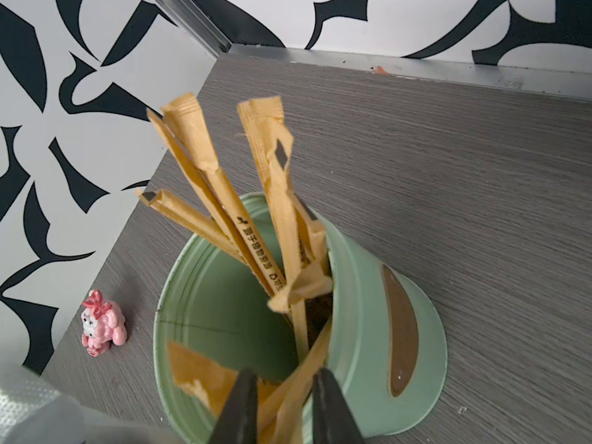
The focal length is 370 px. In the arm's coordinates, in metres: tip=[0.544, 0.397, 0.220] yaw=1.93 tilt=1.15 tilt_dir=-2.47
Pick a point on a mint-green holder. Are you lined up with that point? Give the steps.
Mint-green holder: pixel (213, 313)
Going straight down, the gripper lands at: (468, 418)
Offset right in the image ≈ -0.099 m
Offset up in the image ≈ 0.046 m
Image right, in the arm's axes = (cos(yaw), sin(yaw)) = (cos(1.93), sin(1.93)) = (-0.352, 0.936)
Image up, in the arm's axes = (-sin(yaw), cos(yaw)) = (-0.936, -0.352)
Move = offset right * image right + offset up * image up = -0.099 * (-0.352, 0.936) + 0.046 * (-0.936, -0.352) = (-0.008, -0.109) m
New position = tip + move = (0.544, 0.397) + (-0.008, -0.109) = (0.536, 0.288) m
Distance to move = sqrt((-0.008)^2 + (-0.109)^2) = 0.109 m
Lined up (within 0.02 m)? 0.109 >= 0.02, so no
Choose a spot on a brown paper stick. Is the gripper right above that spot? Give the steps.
Brown paper stick: pixel (180, 111)
Going straight down, the gripper lands at: (468, 418)
Offset right in the image ≈ -0.025 m
Offset up in the image ≈ 0.079 m
Image right, in the arm's axes = (cos(yaw), sin(yaw)) = (cos(1.93), sin(1.93)) = (-0.352, 0.936)
Image up, in the arm's axes = (-sin(yaw), cos(yaw)) = (-0.936, -0.352)
Move = offset right * image right + offset up * image up = -0.025 * (-0.352, 0.936) + 0.079 * (-0.936, -0.352) = (-0.065, -0.051) m
New position = tip + move = (0.544, 0.397) + (-0.065, -0.051) = (0.479, 0.346) m
Distance to move = sqrt((-0.065)^2 + (-0.051)^2) = 0.083 m
Lined up (within 0.02 m)? 0.083 >= 0.02, so no
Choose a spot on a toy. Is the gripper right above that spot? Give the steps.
Toy: pixel (100, 315)
Going straight down, the gripper lands at: (468, 418)
Offset right in the image ≈ -0.367 m
Offset up in the image ≈ 0.100 m
Image right, in the arm's axes = (cos(yaw), sin(yaw)) = (cos(1.93), sin(1.93)) = (-0.352, 0.936)
Image up, in the arm's axes = (-sin(yaw), cos(yaw)) = (-0.936, -0.352)
Move = offset right * image right + offset up * image up = -0.367 * (-0.352, 0.936) + 0.100 * (-0.936, -0.352) = (0.036, -0.379) m
New position = tip + move = (0.544, 0.397) + (0.036, -0.379) = (0.580, 0.018) m
Distance to move = sqrt(0.036^2 + (-0.379)^2) = 0.381 m
Lined up (within 0.02 m)? 0.381 >= 0.02, so no
